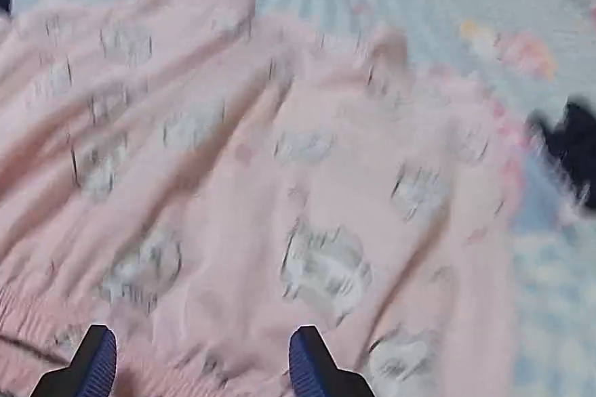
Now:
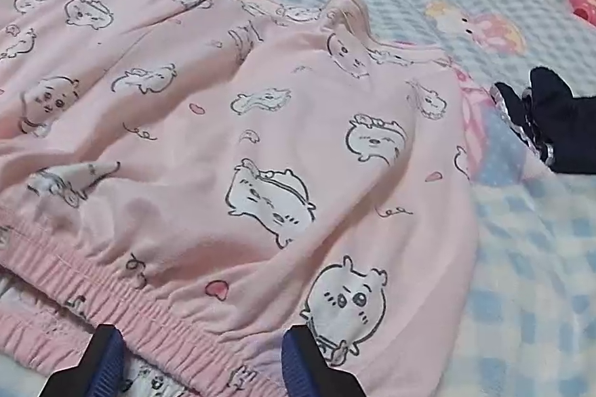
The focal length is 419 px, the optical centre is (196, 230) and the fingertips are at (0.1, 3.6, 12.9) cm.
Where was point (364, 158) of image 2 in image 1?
[409, 213]
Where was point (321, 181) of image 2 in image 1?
[369, 242]
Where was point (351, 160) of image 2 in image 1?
[397, 215]
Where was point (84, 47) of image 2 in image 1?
[122, 82]
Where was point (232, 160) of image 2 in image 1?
[282, 220]
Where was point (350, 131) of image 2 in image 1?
[393, 182]
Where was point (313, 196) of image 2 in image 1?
[363, 261]
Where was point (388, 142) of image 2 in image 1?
[430, 193]
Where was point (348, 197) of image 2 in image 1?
[397, 262]
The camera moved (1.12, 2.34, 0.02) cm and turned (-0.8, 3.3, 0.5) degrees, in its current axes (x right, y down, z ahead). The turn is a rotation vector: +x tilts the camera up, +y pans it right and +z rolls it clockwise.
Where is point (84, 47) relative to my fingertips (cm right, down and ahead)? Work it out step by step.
In image 1: (122, 82)
Lens distortion: too large to triangulate
Depth by eye ≈ 26.0 cm
Right of the camera ≈ -7.7 cm
Down from the camera ≈ -12.5 cm
Offset = (right, down, depth) − fingertips = (-7.7, -12.5, 26.0) − (0.1, 3.6, 12.9) = (-7.8, -16.1, 13.1) cm
Would closing now pinch that exact spot? no
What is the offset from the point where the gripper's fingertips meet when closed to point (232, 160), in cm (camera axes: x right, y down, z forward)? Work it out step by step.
In image 1: (282, 220)
Lens distortion: small
Corrected for the turn = (282, 220) rotated by (0.8, -3.3, -0.5) degrees = (257, 214)
Disparity in y = 214 − 160 = 54 px
Pixels from centre = 214 − 230 = -16 px
Depth = (focal length × move down − pixels from centre × move ahead) ÷ disparity = (419 × 2.34 − (-16) × 0.02) ÷ 54 = (980.46 − (-0.32)) ÷ 54 = 980.78 ÷ 54 = 18.2 cm
Right of the camera = (x − centre x) × depth ÷ focal length = (232 − 196) × 18.2 ÷ 419 = 1.6 cm
Down from the camera = (y − centre y) × depth ÷ focal length = (160 − 230) × 18.2 ÷ 419 = -3.0 cm
Offset = (right, down, depth) − fingertips = (1.6, -3.0, 18.2) − (0.1, 3.6, 12.9) = (1.5, -6.6, 5.3) cm
Would closing now pinch that exact spot? no
